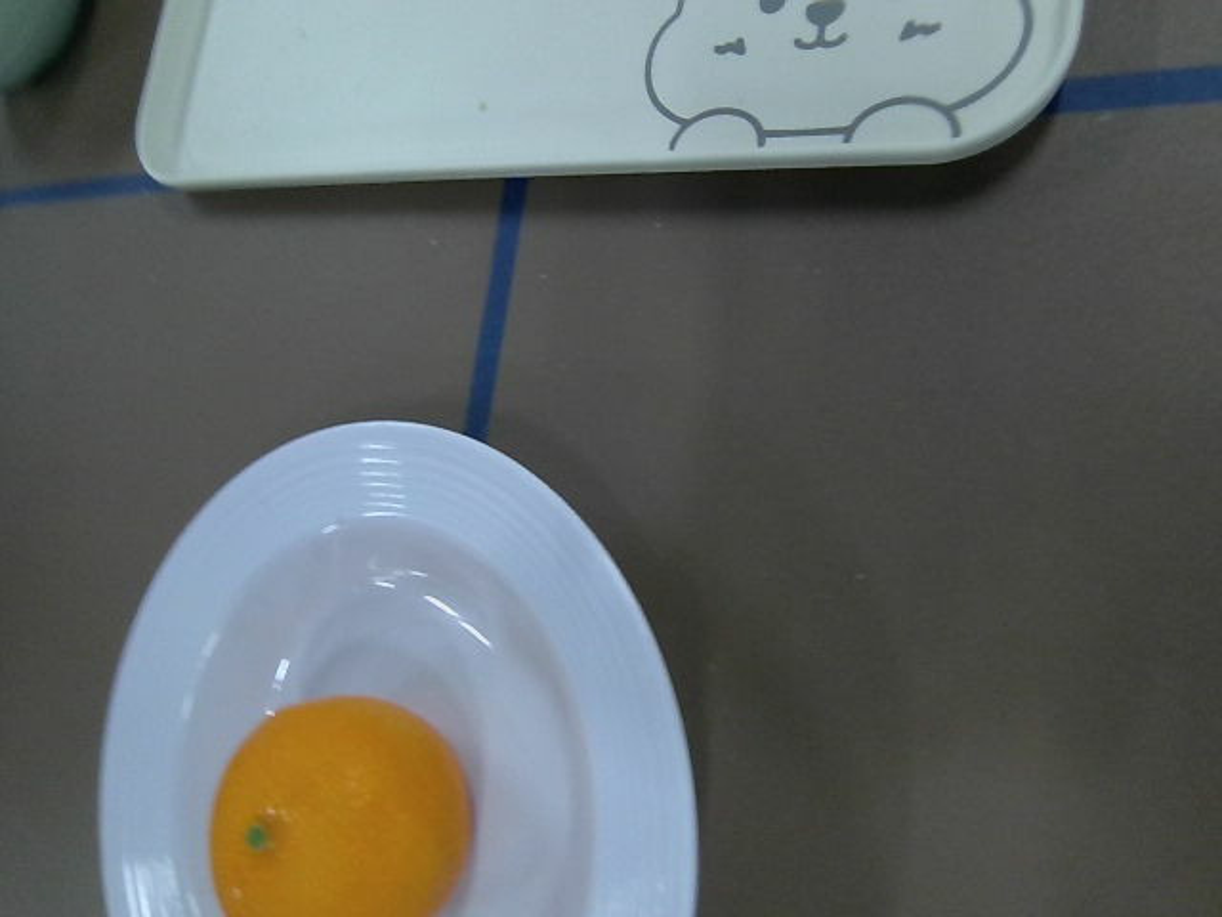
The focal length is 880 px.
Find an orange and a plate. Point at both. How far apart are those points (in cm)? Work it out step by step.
Orange: at (340, 816), depth ≈ 23.2 cm
Plate: at (392, 562), depth ≈ 28.5 cm
Gap across the image ≈ 6.1 cm
Depth gap = 28.5 − 23.2 = 5.3 cm
Distance = √(gap across the image² + depth gap²) = √(6.1² + 5.3²) = 8.1 cm
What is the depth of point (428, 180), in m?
0.333
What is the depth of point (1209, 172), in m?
0.216
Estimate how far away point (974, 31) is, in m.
0.247
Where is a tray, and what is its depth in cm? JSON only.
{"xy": [264, 90], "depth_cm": 38.2}
